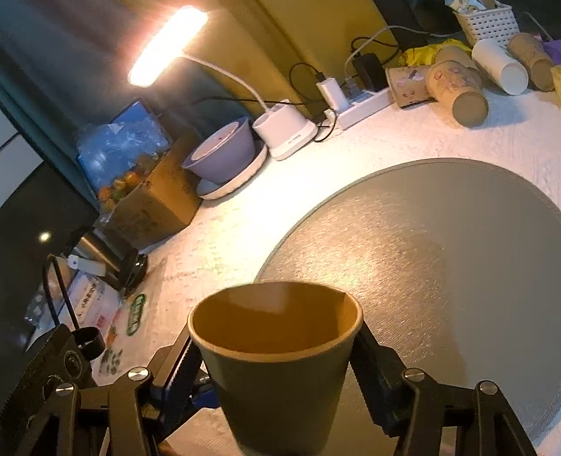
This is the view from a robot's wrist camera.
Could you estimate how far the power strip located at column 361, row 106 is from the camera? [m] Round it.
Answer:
0.42 metres
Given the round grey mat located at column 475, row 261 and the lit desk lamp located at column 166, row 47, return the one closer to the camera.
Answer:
the round grey mat
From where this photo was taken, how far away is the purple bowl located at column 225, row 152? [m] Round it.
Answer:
0.47 metres
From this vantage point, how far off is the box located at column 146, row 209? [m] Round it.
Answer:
0.50 metres
